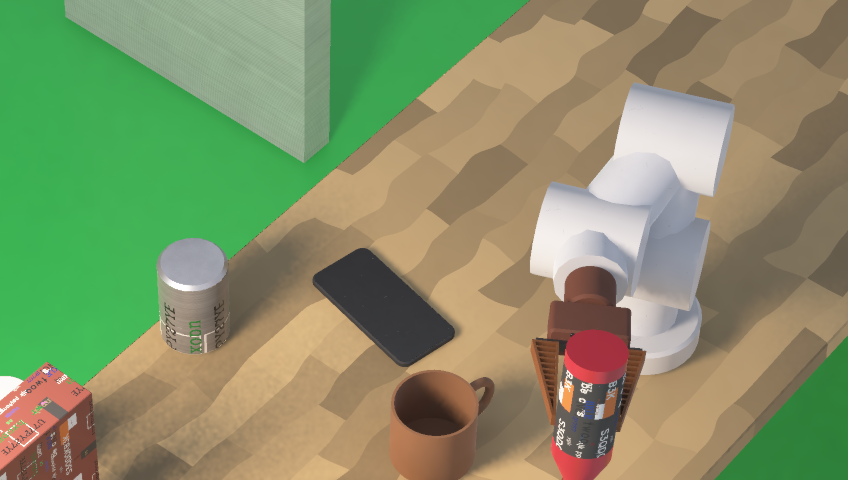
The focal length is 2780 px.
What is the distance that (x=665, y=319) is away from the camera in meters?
2.919

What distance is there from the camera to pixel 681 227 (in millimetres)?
2848

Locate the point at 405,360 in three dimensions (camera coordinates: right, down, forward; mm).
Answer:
(-20, 127, 2932)

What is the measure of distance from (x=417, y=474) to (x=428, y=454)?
38mm

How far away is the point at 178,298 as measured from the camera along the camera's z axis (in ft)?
9.414

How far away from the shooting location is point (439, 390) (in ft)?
9.361

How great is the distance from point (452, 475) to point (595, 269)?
0.265 metres

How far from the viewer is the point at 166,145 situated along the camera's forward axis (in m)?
4.127

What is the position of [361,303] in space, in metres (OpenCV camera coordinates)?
(-0.067, 0.068, 2.983)

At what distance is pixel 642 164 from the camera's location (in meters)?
2.803

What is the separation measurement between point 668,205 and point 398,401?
340mm

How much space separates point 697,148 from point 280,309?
0.497m

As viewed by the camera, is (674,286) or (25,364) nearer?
(674,286)

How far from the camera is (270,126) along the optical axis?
4.107 metres

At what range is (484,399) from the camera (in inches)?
112.93

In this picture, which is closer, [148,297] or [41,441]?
[41,441]

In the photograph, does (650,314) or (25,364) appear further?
(25,364)
